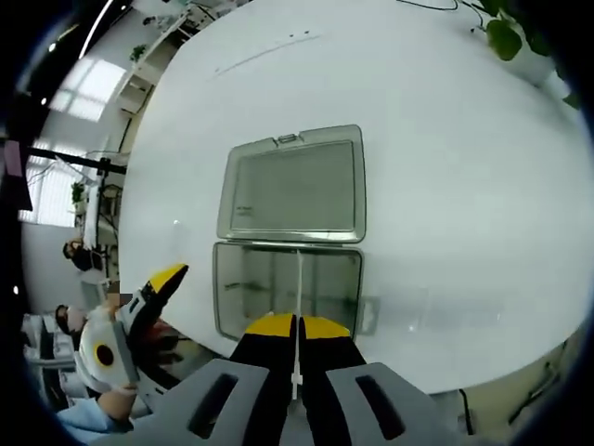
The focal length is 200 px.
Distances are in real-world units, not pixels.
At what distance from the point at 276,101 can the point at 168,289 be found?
280 millimetres

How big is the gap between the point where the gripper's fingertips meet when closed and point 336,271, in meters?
0.082

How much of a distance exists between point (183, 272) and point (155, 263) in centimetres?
26.7

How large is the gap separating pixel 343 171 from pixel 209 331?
1.012ft

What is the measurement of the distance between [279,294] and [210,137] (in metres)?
0.283

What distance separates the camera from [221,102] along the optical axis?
297 mm

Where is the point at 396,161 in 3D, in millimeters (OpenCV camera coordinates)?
(104, -70, 180)

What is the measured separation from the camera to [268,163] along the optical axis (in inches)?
8.34

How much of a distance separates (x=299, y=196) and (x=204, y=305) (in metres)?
0.232

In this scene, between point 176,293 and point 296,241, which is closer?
point 296,241

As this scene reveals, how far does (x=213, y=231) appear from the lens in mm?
271

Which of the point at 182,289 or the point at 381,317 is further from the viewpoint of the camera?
the point at 182,289

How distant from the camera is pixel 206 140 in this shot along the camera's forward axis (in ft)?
0.981

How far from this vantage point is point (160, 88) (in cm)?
50.1

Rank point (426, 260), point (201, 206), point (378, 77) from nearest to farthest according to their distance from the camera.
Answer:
point (426, 260), point (378, 77), point (201, 206)

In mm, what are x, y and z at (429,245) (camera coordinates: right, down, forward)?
(130, 18, 163)

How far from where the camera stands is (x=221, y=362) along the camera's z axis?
0.054 metres

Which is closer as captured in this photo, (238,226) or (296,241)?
(296,241)

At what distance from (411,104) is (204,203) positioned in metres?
0.324

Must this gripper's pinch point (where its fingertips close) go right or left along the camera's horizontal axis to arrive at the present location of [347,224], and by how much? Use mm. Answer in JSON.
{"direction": "right", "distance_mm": 39}

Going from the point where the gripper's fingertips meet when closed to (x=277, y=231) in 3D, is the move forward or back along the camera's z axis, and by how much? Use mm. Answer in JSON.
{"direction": "forward", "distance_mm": 67}

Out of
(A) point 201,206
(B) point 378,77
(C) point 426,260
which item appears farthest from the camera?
(A) point 201,206

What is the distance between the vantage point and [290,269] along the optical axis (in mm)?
218

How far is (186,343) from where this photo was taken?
0.284 metres

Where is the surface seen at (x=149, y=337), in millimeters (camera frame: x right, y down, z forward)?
(-188, 140, 165)

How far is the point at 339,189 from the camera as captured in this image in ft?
0.583

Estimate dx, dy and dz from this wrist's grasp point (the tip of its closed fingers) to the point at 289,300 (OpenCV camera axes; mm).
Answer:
(-14, 23, 90)
